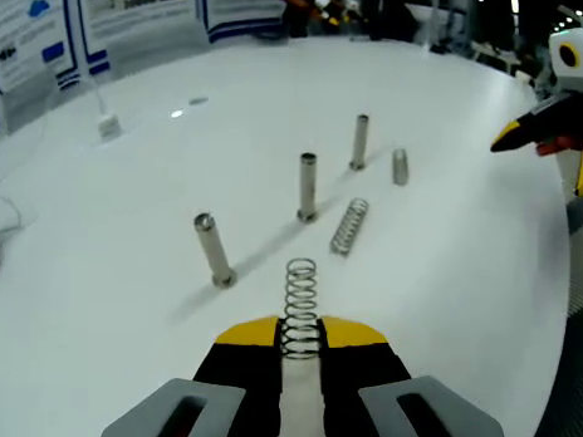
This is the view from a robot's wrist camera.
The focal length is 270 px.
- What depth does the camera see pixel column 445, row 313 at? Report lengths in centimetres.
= 15.1
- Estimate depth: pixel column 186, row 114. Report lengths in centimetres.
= 39.0
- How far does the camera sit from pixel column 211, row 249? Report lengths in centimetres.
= 14.6
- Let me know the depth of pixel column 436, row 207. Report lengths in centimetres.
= 22.4
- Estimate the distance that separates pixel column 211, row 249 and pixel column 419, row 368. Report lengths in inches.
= 5.6
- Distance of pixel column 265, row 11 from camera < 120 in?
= yep
